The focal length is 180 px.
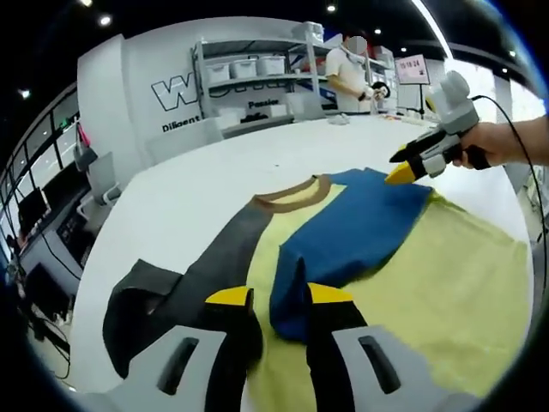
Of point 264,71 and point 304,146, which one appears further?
point 264,71

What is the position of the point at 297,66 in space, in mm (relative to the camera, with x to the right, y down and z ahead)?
(323, -2369, 2429)

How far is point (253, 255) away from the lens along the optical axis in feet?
0.599

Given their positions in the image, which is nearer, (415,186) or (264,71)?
(415,186)

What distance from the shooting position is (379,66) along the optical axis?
2679 millimetres

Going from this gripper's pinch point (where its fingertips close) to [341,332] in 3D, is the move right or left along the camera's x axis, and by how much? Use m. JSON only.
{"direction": "right", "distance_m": 0.029}

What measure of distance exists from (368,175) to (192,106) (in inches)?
97.27

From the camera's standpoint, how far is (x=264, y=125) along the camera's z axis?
7.636ft

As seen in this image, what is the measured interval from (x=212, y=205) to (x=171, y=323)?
0.212 meters

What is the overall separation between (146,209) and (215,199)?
7.39 inches

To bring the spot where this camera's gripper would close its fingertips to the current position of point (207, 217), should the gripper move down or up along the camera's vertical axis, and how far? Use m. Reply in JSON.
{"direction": "up", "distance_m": 0.032}

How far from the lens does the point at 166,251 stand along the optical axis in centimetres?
21.1

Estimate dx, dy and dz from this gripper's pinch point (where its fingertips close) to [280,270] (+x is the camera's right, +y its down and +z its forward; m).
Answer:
(0.004, 0.007, 0.030)

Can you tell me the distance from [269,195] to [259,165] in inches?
6.93

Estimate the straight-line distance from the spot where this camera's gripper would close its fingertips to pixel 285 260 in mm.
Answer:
37

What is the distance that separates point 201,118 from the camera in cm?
210.4

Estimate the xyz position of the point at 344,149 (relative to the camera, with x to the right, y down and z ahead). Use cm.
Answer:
(18.5, -15.6, 46.9)

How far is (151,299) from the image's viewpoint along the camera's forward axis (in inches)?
5.15

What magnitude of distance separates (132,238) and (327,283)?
1.052ft

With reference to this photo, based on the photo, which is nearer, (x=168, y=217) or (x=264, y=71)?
(x=168, y=217)

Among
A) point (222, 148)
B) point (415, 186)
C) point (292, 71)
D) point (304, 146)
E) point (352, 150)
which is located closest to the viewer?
point (415, 186)

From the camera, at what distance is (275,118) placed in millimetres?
2019

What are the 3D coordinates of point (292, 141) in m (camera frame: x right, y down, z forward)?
(0.051, -0.226, 0.611)

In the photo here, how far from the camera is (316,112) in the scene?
210.1cm

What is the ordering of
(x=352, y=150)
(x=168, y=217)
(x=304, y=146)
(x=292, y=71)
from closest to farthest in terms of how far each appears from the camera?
(x=168, y=217)
(x=352, y=150)
(x=304, y=146)
(x=292, y=71)

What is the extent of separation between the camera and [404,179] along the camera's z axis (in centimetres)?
20.8

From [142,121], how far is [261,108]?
5.696ft
